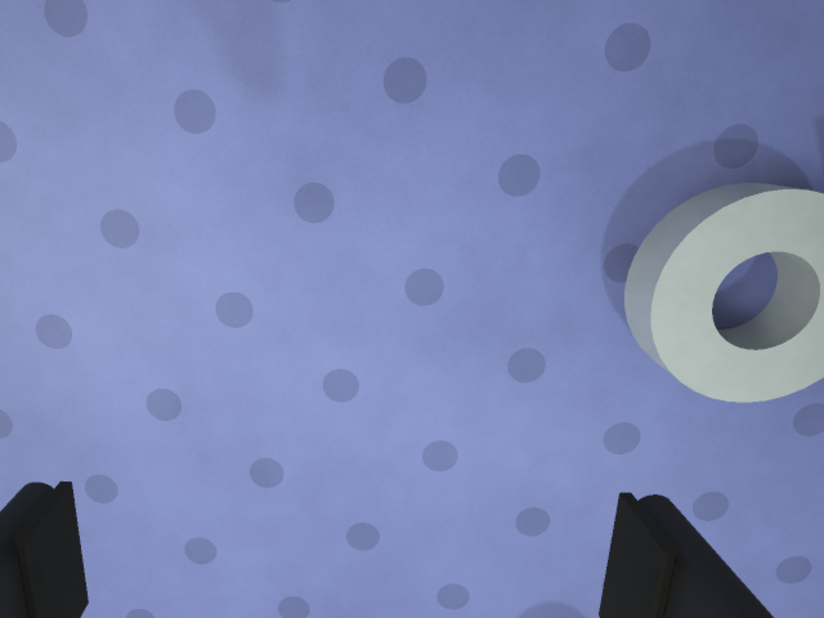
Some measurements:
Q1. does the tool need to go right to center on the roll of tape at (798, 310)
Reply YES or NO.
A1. YES

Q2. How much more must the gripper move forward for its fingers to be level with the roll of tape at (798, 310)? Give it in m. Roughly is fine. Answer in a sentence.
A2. Counting only the direction the gripper points, the roll of tape at (798, 310) is ahead of the jaw tips by 0.10 metres.

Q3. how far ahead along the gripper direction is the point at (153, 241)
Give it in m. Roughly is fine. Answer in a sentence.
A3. Projected onto the approach axis, the distance from the fingertips to the point at (153, 241) comes to 0.12 metres.

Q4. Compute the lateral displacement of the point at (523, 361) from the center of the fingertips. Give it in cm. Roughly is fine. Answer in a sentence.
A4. The horizontal offset in the image from the tool tip to the point at (523, 361) is 6 centimetres to the right.

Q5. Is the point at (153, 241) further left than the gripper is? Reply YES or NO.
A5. YES

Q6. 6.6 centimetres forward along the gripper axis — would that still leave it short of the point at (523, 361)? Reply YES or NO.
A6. YES

